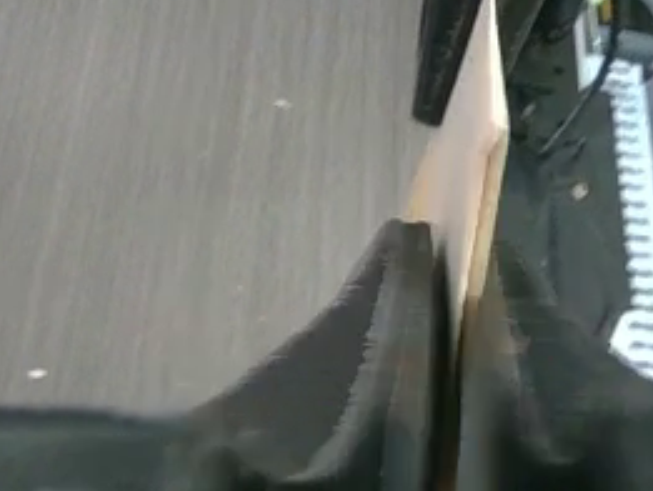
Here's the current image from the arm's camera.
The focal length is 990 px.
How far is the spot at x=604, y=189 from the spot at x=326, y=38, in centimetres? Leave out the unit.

18.9

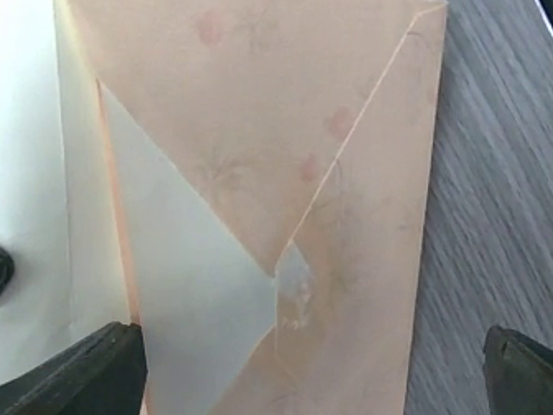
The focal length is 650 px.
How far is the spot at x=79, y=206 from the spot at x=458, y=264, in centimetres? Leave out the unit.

12.5

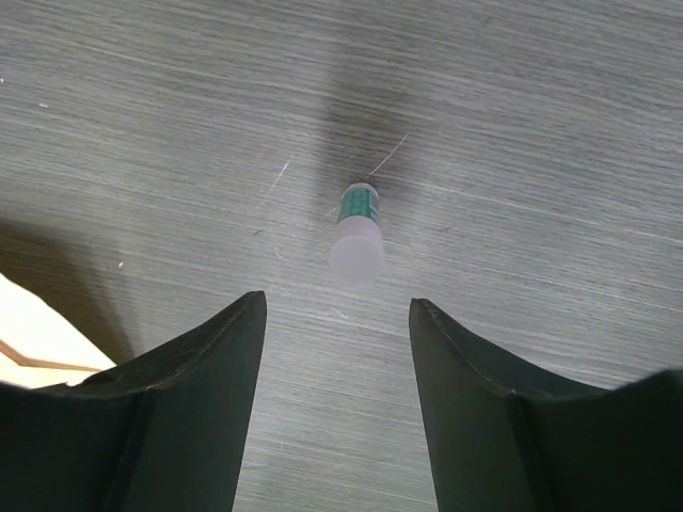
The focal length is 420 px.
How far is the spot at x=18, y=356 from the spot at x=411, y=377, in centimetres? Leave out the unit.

25.6

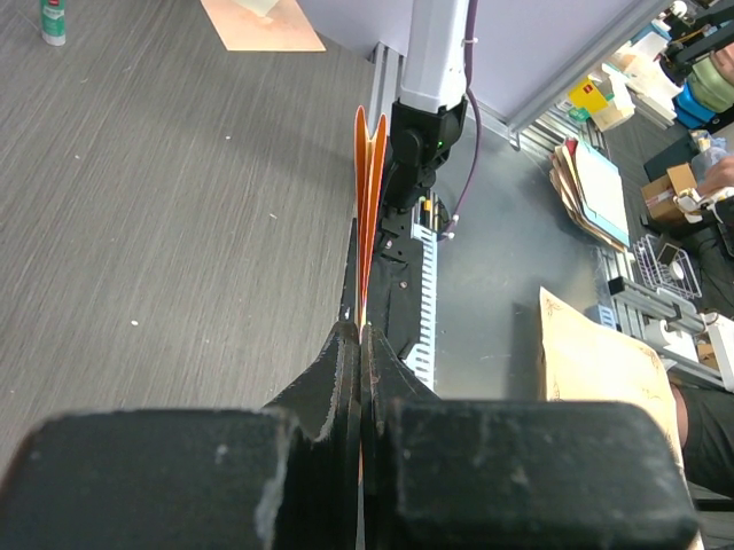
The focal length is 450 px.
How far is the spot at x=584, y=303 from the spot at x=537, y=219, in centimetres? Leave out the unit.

15.9

